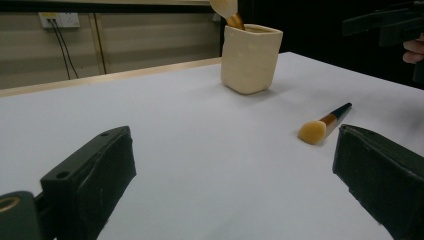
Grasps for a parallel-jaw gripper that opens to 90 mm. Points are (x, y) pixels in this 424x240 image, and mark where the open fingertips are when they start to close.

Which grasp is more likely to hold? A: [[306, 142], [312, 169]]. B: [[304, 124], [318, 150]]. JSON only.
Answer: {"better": "B", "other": "misses"}

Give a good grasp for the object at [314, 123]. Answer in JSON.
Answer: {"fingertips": [[299, 126], [325, 147]]}

